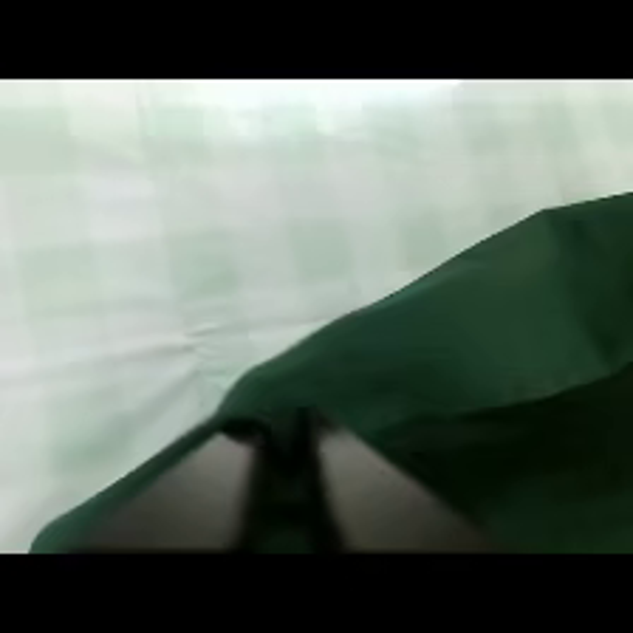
(1) Work out how far the surface at column 52, row 487 is from the camera's viewpoint. Use cm.
Solution: 32.9 cm
(2) distance camera the surface at column 122, row 131
Use cm.
Solution: 39.8 cm
(3) depth of the surface at column 419, row 210
Use cm.
Solution: 46.9 cm
(4) In terms of distance to the camera, which is greater: the surface at column 21, row 176 or the surface at column 346, row 139?
Solution: the surface at column 346, row 139
